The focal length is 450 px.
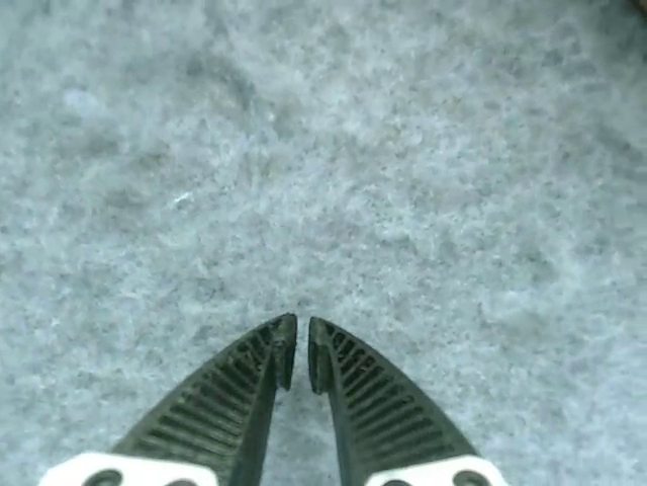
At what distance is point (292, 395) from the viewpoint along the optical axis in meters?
0.13

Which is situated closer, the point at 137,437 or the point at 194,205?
the point at 137,437

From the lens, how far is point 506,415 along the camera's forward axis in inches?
4.91

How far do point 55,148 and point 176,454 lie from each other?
0.361 feet

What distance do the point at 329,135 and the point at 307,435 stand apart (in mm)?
87

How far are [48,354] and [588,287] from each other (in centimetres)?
15.7

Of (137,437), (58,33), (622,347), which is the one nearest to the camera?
(137,437)

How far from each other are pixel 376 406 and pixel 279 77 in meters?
0.10

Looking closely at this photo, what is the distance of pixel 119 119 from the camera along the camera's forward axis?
0.14m

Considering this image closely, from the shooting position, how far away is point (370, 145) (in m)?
0.13

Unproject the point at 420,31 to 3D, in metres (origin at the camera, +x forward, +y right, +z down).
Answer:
(0.135, 0.025, -0.062)

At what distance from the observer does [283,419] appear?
12.9cm

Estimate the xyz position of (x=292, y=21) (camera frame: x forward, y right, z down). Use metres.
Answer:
(0.138, -0.013, -0.067)

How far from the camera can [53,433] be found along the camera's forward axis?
134 millimetres

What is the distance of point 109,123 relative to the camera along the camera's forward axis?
0.14 m

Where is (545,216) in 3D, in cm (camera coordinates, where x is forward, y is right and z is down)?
(12.8, 5.9, -0.8)

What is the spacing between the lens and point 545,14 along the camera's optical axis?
0.13 meters

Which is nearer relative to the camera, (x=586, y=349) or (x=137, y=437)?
(x=137, y=437)

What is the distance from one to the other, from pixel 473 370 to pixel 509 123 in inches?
2.78

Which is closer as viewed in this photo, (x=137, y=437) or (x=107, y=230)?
(x=137, y=437)

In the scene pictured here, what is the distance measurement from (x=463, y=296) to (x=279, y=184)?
0.204ft

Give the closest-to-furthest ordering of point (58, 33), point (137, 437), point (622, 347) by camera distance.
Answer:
point (137, 437) → point (622, 347) → point (58, 33)

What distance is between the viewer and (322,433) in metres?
0.13
